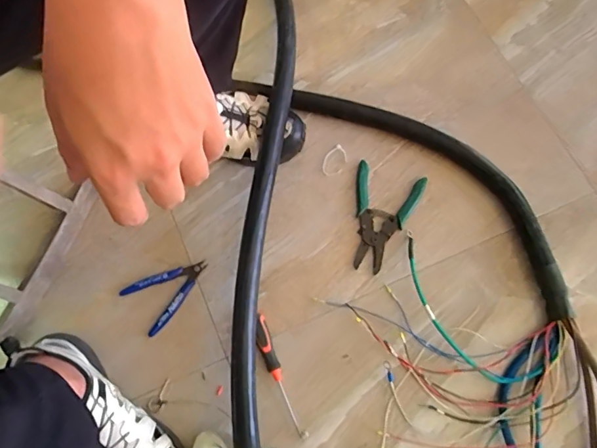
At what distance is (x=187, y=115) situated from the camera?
9.69 inches

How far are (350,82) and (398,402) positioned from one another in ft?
1.644

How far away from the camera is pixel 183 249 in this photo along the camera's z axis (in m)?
0.670

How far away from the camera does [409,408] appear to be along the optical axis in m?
0.605

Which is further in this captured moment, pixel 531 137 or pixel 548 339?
pixel 531 137

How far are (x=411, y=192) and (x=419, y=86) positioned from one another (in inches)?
8.17

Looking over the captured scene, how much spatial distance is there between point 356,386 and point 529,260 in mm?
302

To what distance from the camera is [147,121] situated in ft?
0.750

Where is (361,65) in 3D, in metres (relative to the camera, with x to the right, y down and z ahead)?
(0.108, -0.273, 0.788)

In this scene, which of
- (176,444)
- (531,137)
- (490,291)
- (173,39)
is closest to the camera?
(173,39)

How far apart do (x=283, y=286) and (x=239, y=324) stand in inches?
3.92

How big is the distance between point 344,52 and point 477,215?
0.362 m

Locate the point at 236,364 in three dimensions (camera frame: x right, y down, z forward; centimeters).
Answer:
(-7.8, 17.5, 57.3)

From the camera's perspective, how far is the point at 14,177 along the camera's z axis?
61.3 centimetres

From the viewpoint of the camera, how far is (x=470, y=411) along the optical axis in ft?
1.961

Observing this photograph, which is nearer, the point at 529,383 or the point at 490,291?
the point at 529,383

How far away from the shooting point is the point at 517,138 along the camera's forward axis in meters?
0.724

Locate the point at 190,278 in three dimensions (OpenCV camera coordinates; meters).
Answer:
(-0.155, 0.078, 0.657)

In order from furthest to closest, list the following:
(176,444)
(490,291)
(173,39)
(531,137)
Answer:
(531,137)
(490,291)
(176,444)
(173,39)

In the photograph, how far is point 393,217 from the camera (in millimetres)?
681

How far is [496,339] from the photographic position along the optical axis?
2.065 feet

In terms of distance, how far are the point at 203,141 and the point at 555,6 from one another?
81.4 cm

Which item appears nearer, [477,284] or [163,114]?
[163,114]
